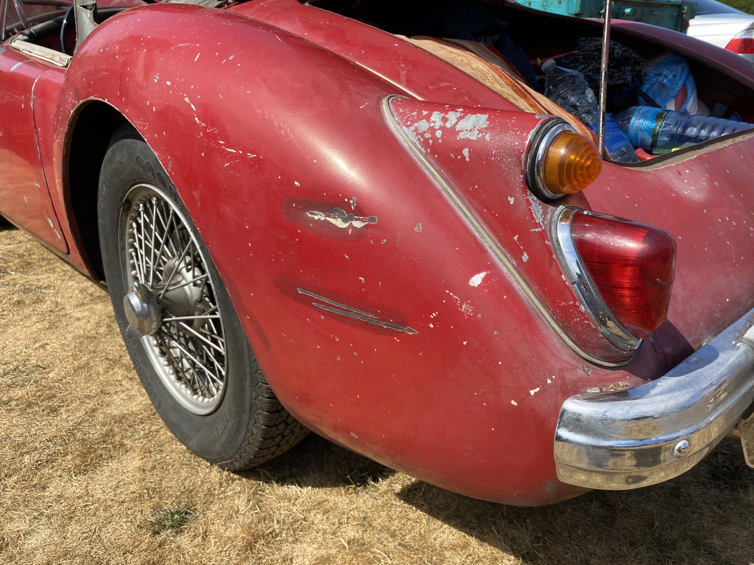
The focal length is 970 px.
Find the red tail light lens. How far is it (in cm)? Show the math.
Position in the image: (628, 267)
Edge pixels: (583, 210), (661, 323)
Size in the image = √((661 - 583)² + (323 - 210)²) = 137 px
Real size ≈ 14.7 cm
Distance = focal length · real size / size in the image = 970 · 14.7 / 137 = 104.1 cm
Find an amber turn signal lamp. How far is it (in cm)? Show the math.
Position in the image: (562, 162)
Edge pixels: (532, 188), (589, 139)
Size in the image = √((589 - 532)² + (188 - 139)²) = 75 px
Real size ≈ 8.1 cm
Distance = focal length · real size / size in the image = 970 · 8.1 / 75 = 104.8 cm
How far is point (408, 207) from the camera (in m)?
1.06
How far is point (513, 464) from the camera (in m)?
1.08
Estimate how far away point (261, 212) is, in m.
1.15
